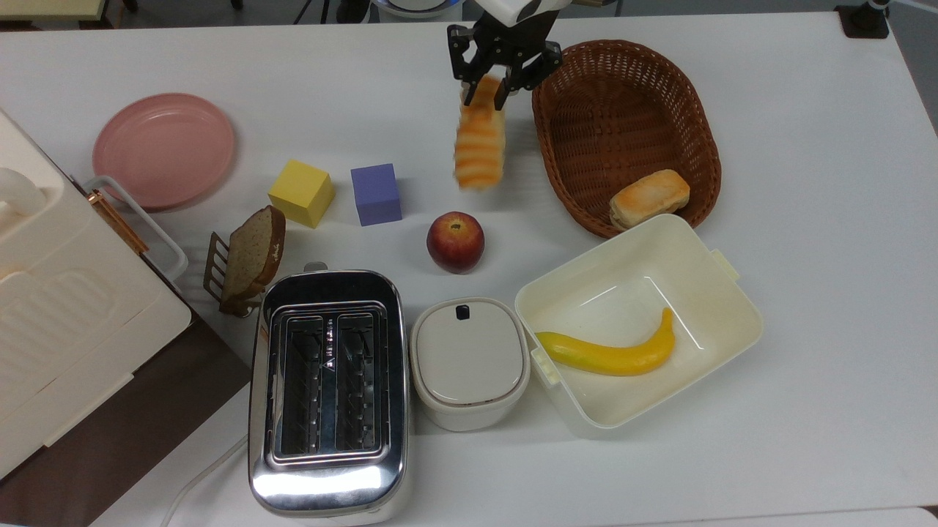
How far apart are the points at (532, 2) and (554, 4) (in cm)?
4.1
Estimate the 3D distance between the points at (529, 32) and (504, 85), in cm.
11.8
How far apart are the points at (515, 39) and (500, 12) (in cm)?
8.0
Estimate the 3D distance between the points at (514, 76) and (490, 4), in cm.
15.7
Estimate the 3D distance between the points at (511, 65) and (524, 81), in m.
0.04
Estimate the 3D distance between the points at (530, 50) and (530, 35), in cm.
5.2
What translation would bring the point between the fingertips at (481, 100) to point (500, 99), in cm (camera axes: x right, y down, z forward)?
2.3, 0.3, -1.4
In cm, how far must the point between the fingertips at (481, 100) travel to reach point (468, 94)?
3.2
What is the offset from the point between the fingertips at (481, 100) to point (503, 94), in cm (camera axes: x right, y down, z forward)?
2.6, -0.2, -2.1
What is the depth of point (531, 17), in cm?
66.4
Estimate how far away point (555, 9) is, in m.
0.67
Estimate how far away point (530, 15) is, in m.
0.66
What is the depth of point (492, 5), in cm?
61.1
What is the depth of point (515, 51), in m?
0.73
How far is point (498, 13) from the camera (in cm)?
61.3
